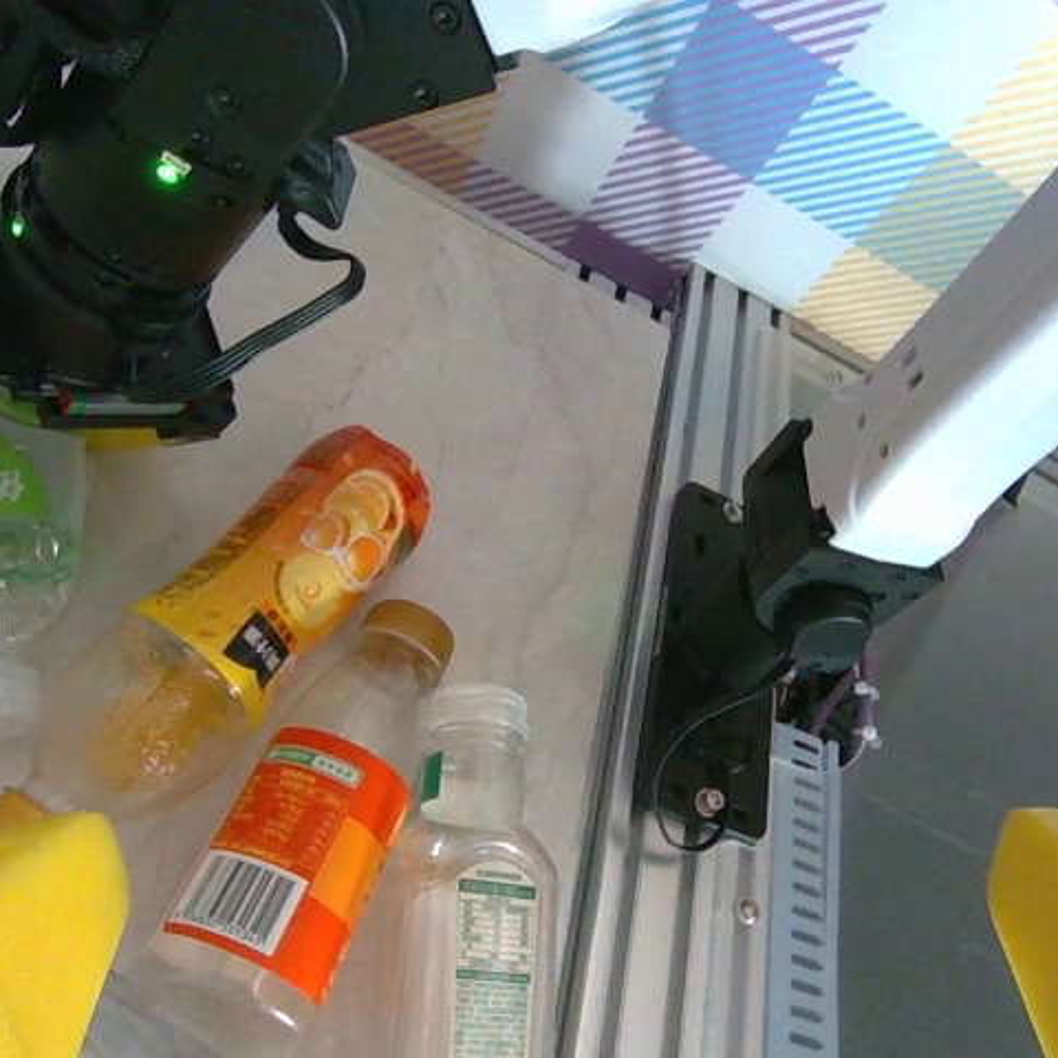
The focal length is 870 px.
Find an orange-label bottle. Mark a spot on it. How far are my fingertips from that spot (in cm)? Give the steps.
Where the fingertips would meet: pixel (556, 859), depth: about 9.3 cm
Orange-label bottle: pixel (276, 893), depth: about 26.5 cm
Ahead = object depth - fingertip depth = 26.5 - 9.3 = 17.2 cm
Right of the fingertips: about -8.5 cm
Down from the fingertips: about 7.6 cm
Straight-line distance = sqrt(ahead^2 + right^2 + down^2) = sqrt(17.2^2 + (-8.5)^2 + 7.6^2) = 20.6 cm
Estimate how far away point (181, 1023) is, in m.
0.264
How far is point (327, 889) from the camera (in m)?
0.273
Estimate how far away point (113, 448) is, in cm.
36.9
